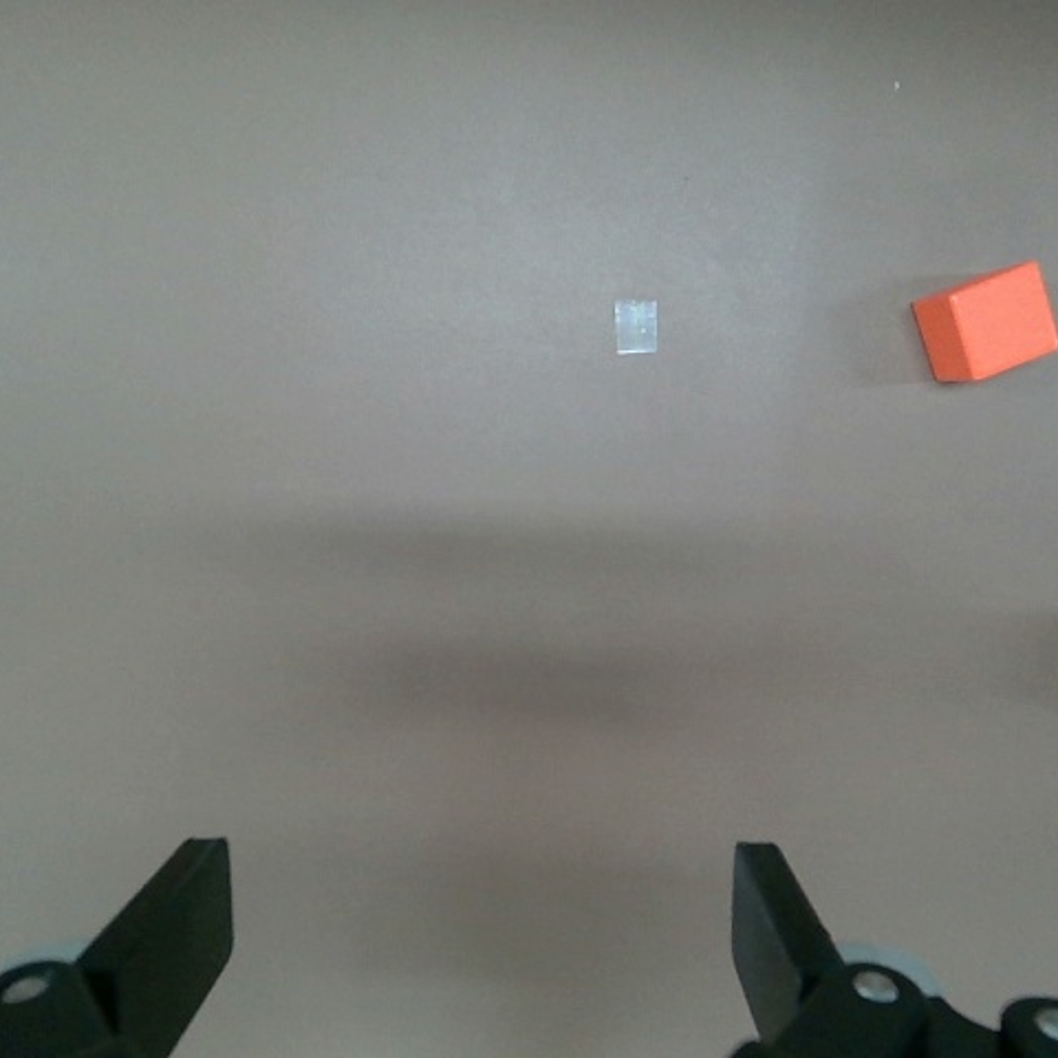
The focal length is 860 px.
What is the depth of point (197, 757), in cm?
55.4
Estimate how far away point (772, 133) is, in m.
0.479
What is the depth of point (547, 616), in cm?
53.3
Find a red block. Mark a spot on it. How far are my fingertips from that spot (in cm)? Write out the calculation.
Where the fingertips would meet: at (484, 861), depth ≈ 16.4 cm
Red block: at (988, 325), depth ≈ 45.3 cm
Ahead = object depth − fingertip depth = 45.3 − 16.4 = 28.9 cm
Right of the fingertips ≈ 25.1 cm
Down from the fingertips ≈ -17.6 cm
Total distance = √(ahead² + right² + down²) = √(28.9² + 25.1² + (-17.6)²) = 42.1 cm
